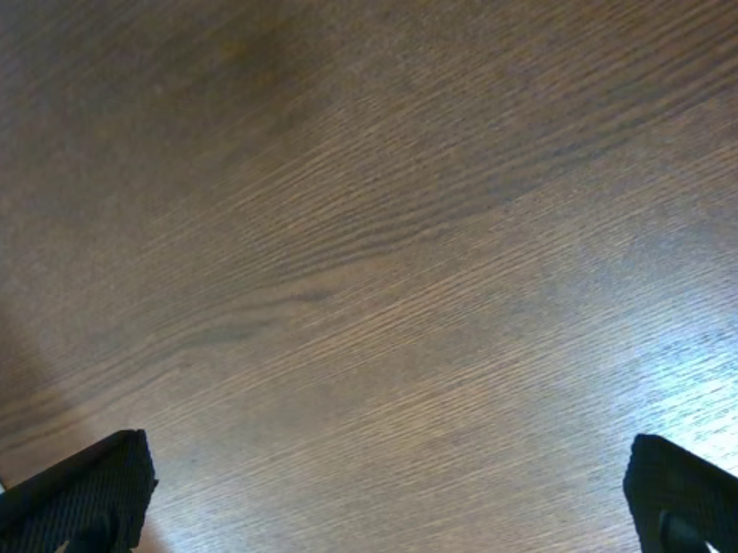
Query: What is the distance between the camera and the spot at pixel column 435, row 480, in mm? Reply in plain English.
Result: Maybe 280 mm.
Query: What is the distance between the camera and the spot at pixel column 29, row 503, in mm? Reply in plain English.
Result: Maybe 67 mm.
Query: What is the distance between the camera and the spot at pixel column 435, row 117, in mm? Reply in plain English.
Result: Maybe 246 mm.
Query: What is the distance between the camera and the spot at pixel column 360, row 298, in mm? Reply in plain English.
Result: Maybe 270 mm.
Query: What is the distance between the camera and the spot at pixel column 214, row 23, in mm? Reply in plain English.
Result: Maybe 259 mm.
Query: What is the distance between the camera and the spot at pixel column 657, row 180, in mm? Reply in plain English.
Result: Maybe 230 mm.
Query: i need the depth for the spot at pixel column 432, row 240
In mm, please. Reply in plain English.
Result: The depth is 257 mm.
